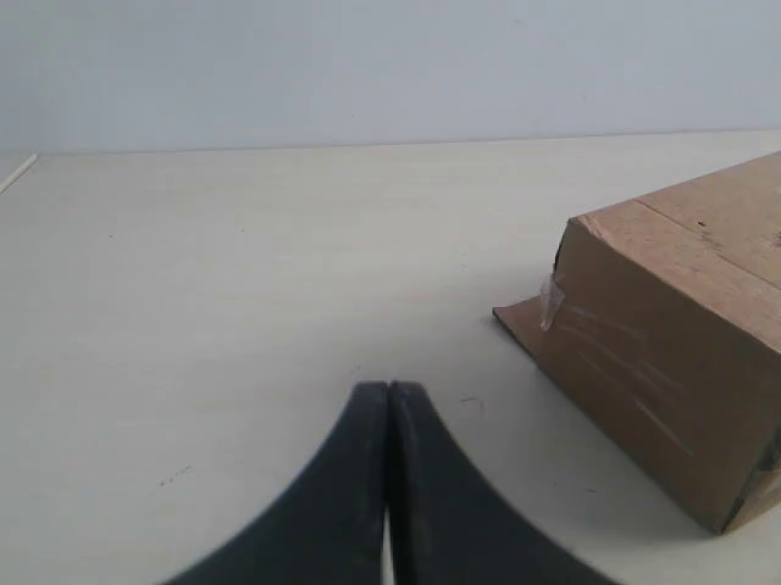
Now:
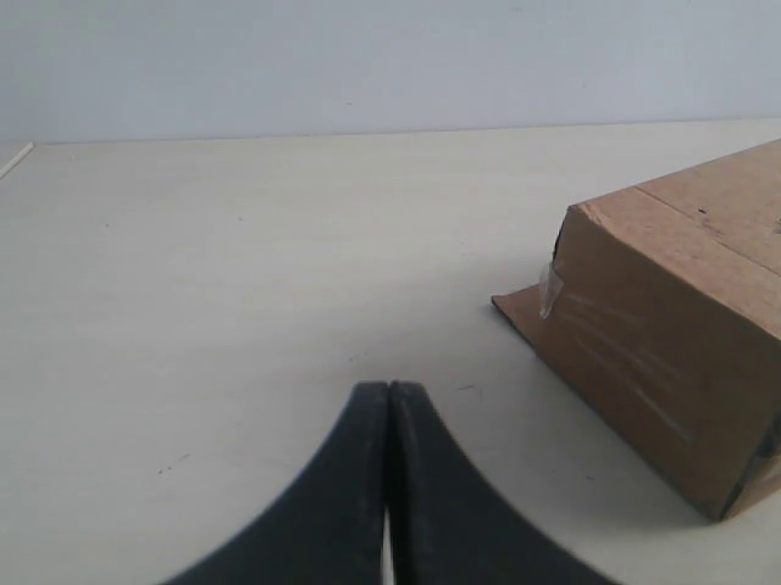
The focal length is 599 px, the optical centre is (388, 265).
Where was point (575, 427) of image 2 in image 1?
[576, 439]
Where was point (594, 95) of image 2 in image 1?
[595, 108]
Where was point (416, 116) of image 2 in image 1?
[418, 128]
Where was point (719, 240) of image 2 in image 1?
[719, 253]
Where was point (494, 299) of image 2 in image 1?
[496, 310]
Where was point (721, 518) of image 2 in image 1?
[722, 531]
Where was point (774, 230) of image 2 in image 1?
[773, 243]
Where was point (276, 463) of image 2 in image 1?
[277, 475]
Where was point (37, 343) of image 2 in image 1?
[39, 353]
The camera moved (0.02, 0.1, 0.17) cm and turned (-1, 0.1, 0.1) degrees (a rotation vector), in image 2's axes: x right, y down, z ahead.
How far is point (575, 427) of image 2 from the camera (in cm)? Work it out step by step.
In image 1: (576, 439)
Lens distortion: small
Without the rotation = (576, 439) rotated by (1, -0.1, -0.1) degrees = (574, 427)
Shift in x = 574 − 575 = -1 px, too small to triangulate
Depth by eye ≈ 31.7 cm
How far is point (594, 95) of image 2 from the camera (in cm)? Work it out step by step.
In image 1: (595, 108)
Lens distortion: small
Without the rotation = (595, 108) rotated by (1, -0.1, -0.1) degrees = (595, 97)
Shift in y = 97 − 95 = 2 px, too small to triangulate
Depth by eye ≈ 64.1 cm
